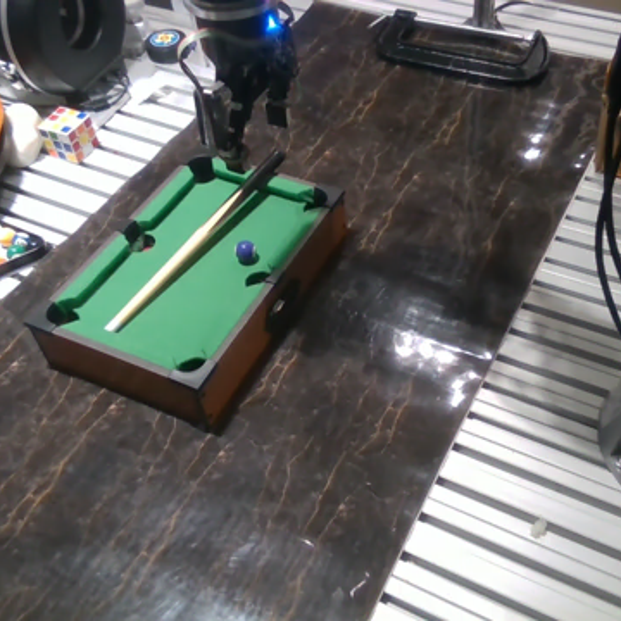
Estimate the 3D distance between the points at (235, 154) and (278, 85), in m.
0.085
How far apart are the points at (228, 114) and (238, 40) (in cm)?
8.0
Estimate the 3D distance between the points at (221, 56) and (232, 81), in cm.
2.6
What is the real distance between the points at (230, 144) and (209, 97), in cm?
6.2
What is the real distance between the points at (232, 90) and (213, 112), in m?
0.031
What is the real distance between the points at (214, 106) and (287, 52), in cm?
12.7
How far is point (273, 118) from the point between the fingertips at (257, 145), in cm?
4.4
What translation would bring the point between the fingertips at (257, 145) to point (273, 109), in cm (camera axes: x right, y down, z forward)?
1.5, -4.2, 1.4
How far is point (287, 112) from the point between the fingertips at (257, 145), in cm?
4.9
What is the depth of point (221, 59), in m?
0.726
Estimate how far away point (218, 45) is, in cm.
71.7
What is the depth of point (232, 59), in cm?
72.3
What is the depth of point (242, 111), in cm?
76.0
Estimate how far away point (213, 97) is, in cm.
72.1
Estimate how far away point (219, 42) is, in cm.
71.3
